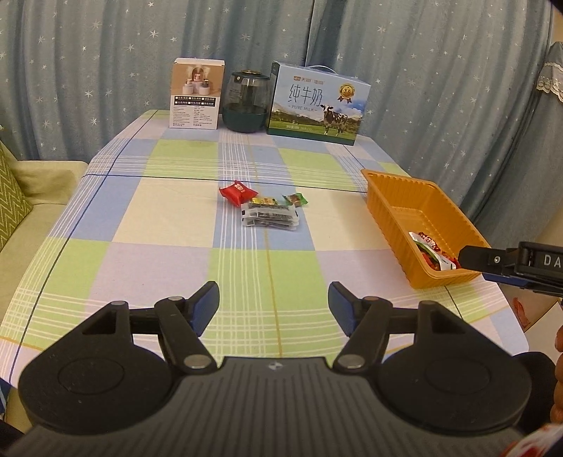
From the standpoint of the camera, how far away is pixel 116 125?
2.693ft

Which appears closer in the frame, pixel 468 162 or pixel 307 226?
pixel 307 226

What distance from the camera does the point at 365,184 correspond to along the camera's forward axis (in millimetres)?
582

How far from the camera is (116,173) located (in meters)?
0.442

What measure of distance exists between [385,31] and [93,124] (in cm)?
114.3

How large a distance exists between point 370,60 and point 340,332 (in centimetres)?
91.3

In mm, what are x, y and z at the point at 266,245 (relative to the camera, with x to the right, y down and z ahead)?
(-12, 32, 376)

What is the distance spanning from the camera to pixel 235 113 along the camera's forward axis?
65.7cm

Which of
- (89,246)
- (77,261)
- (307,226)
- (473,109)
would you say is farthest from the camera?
(473,109)

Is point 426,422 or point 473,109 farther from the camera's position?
point 473,109

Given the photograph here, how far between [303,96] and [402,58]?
0.507 m

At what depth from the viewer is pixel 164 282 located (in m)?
0.293

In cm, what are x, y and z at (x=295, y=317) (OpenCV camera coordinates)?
(2.3, 11.0, 29.1)

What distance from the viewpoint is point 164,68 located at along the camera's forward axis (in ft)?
2.360

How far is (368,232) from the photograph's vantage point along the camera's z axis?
44.7cm

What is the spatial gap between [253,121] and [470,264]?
63.2cm

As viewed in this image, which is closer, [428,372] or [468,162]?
[428,372]

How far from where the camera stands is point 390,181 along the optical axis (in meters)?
0.504

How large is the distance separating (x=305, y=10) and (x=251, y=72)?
0.297 metres

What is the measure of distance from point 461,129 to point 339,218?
105.5cm

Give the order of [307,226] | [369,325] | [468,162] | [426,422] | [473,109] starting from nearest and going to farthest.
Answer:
1. [426,422]
2. [369,325]
3. [307,226]
4. [473,109]
5. [468,162]

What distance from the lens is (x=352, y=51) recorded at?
0.752m

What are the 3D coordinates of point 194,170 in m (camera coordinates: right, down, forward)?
(-0.159, -0.104, 0.498)
